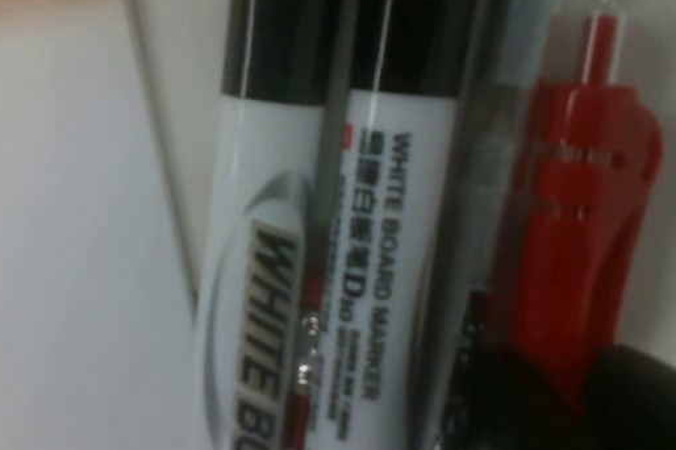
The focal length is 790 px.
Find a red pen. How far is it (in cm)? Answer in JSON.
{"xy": [599, 142], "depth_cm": 10.9}
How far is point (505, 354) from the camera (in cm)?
11.0
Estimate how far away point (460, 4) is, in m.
0.09
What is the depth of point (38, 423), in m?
0.14
